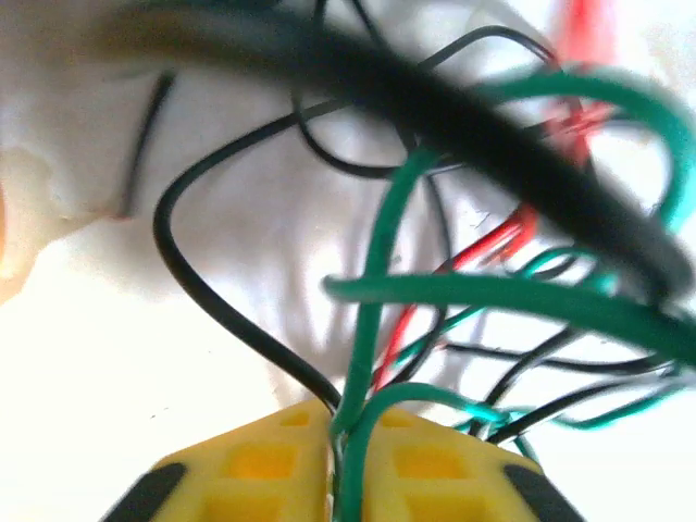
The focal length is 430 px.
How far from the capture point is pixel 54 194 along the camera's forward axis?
97 millimetres

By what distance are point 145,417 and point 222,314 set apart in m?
0.029

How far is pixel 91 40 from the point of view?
0.102 metres

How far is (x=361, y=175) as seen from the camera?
0.409 feet

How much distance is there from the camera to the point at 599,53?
16.7 cm

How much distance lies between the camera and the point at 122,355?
3.87 inches

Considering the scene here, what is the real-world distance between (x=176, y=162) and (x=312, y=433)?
73 millimetres

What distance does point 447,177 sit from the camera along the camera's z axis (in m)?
0.135

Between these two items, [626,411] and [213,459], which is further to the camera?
[626,411]

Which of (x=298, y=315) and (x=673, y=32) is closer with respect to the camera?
(x=298, y=315)

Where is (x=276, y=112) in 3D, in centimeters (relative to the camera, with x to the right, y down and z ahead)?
(-1.8, -4.2, 11.7)

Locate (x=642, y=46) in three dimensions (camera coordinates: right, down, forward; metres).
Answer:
(0.126, -0.091, 0.177)

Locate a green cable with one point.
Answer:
(367,348)

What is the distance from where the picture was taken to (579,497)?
0.464ft

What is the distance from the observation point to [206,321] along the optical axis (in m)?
0.106

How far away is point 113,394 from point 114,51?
0.082m

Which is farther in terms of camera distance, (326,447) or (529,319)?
(529,319)

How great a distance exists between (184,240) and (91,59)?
0.049 metres
